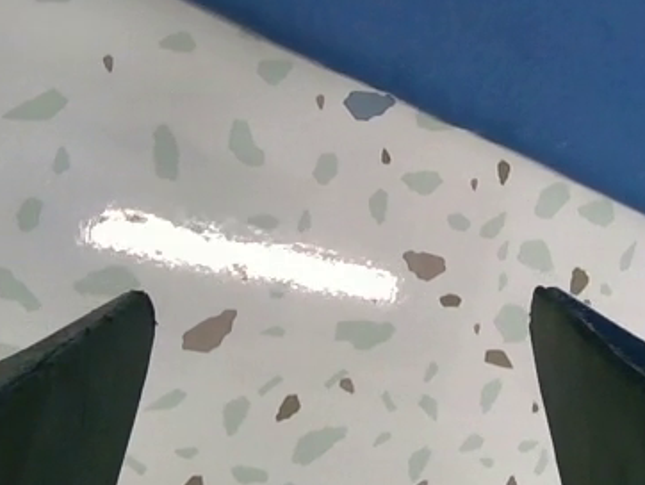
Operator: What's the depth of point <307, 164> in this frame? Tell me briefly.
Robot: The camera is separated from point <307, 164> by 252 mm.
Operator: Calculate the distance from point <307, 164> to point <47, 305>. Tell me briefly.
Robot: The Euclidean distance from point <307, 164> to point <47, 305> measures 100 mm.
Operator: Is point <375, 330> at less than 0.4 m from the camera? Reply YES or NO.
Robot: YES
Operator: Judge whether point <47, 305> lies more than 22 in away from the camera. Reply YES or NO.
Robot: NO
